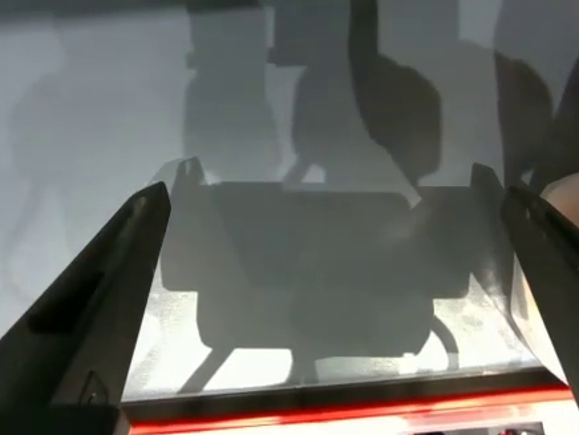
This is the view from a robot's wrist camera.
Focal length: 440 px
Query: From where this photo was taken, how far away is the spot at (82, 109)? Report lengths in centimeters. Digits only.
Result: 15.3
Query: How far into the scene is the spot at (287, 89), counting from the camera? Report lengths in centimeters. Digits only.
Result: 15.2
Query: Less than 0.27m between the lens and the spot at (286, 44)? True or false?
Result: True.
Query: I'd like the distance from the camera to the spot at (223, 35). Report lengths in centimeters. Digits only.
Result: 15.0
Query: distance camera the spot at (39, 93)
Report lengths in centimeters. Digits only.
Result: 15.1
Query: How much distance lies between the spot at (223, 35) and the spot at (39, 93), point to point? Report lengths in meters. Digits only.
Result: 0.066
